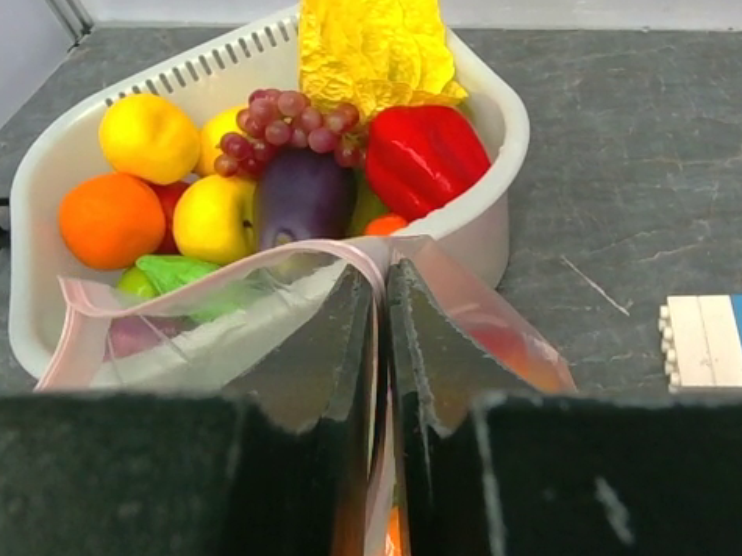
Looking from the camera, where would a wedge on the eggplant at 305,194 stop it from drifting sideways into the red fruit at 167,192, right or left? Left
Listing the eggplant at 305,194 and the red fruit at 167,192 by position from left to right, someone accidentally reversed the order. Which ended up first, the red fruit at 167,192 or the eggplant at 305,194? The eggplant
